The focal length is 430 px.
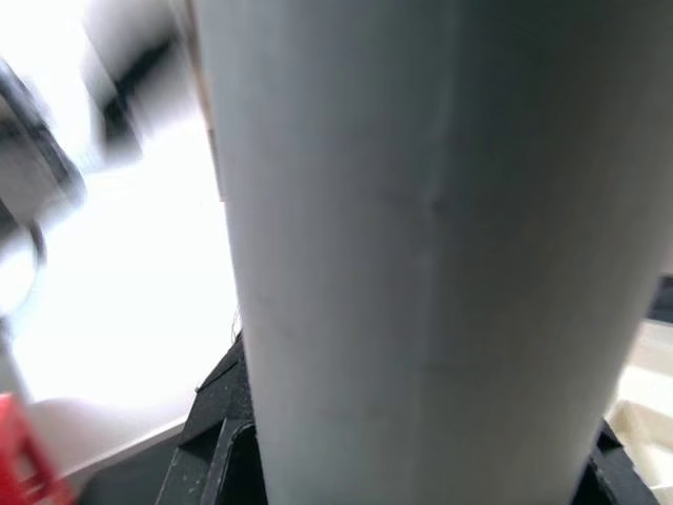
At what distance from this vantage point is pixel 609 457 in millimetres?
64

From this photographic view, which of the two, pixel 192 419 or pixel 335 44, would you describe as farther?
pixel 192 419

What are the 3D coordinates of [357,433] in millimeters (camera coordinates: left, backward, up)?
(-3, -57, -25)

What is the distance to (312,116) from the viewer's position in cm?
4.3

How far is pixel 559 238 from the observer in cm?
4.4

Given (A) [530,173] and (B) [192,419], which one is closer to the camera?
(A) [530,173]

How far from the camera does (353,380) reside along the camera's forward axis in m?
0.054

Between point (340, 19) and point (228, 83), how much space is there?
0.015 metres

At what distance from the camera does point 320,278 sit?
5.0 cm

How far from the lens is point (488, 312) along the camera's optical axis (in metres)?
0.047

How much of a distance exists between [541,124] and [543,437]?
0.136ft

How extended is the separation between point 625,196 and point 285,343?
42mm

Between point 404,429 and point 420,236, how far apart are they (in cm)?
2.7

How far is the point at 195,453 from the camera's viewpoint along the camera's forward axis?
6.2cm

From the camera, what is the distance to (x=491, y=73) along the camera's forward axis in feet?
0.126

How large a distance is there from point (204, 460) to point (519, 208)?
54mm

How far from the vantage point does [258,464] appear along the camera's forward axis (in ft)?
0.211

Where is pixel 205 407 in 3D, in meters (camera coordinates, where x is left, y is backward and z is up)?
(0.021, -0.068, -0.025)

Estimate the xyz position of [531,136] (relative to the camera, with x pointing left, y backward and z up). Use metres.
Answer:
(-0.018, -0.040, 0.011)
